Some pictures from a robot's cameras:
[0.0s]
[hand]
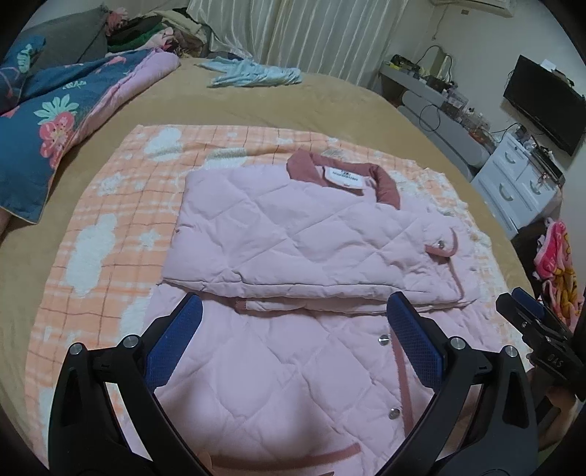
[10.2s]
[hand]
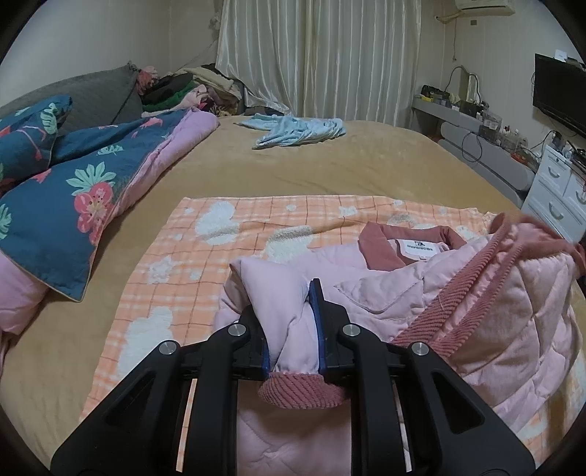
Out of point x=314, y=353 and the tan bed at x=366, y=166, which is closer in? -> Point x=314, y=353
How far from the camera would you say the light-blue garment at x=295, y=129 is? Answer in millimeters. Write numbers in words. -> Nine hundred seven millimetres
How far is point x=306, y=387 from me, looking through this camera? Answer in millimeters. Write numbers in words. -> Seventy millimetres
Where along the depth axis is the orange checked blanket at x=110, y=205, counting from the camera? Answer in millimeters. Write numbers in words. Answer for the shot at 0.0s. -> Two hundred ninety-six millimetres
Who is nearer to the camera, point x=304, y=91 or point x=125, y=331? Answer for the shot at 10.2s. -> Point x=125, y=331
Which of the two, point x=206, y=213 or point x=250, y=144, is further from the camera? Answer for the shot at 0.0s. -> Point x=250, y=144
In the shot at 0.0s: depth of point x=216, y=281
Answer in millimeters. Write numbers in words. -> Two hundred fifteen millimetres
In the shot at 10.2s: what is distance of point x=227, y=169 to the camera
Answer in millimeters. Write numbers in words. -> Six hundred seventy-seven millimetres
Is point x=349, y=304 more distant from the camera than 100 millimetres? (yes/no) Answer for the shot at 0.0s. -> Yes
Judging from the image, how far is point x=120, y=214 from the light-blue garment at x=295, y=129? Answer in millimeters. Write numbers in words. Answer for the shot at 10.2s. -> Seven hundred fifty-eight millimetres
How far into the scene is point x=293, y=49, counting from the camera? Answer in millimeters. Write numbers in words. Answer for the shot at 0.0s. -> One thousand eight hundred thirty-four millimetres
